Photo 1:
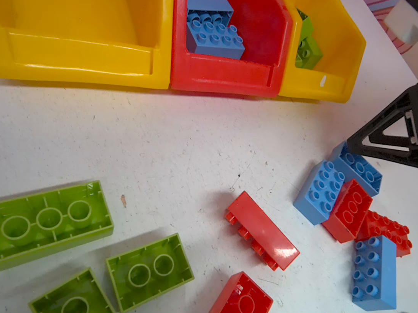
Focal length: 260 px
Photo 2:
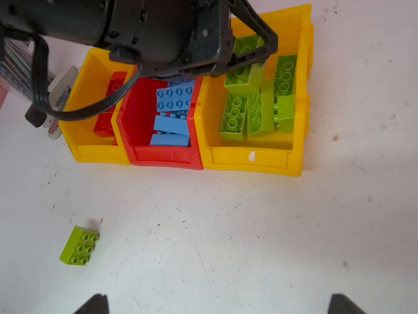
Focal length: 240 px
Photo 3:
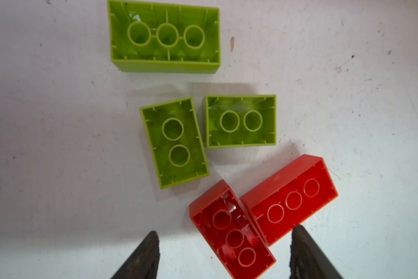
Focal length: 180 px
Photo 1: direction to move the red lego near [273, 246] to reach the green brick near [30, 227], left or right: left
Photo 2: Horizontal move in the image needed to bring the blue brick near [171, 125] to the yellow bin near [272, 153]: right.
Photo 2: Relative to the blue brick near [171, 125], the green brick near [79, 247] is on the left in the image.
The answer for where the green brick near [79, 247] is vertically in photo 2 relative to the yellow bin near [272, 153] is down.
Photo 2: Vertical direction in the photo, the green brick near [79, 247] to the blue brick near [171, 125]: up.
